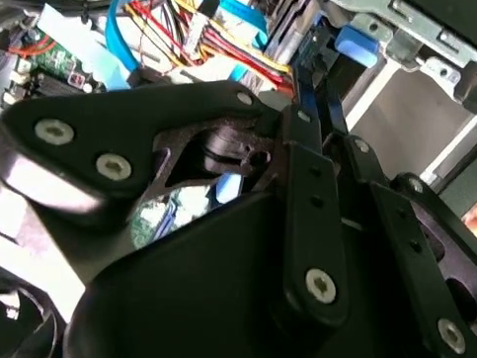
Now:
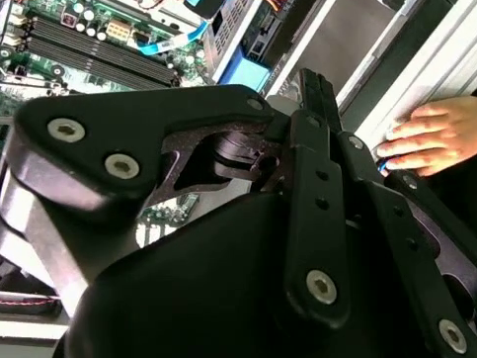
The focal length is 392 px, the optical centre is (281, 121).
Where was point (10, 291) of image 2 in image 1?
out of view
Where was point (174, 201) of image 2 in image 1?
hidden
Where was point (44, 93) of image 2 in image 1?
hidden
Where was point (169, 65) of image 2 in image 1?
hidden
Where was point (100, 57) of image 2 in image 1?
hidden
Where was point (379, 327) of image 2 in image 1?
on the gripper
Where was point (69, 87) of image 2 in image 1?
hidden
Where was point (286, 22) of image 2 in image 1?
hidden
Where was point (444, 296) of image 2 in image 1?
on the gripper
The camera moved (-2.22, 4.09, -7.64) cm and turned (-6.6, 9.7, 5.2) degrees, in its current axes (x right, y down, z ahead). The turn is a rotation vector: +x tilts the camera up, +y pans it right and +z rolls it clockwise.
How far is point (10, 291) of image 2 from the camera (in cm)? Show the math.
Match in image 1: out of view, so can't triangulate
Depth by eye ≈ 33.4 cm
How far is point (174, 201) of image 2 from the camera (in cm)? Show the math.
Match in image 1: hidden, so can't triangulate
Depth by eye ≈ 49.5 cm
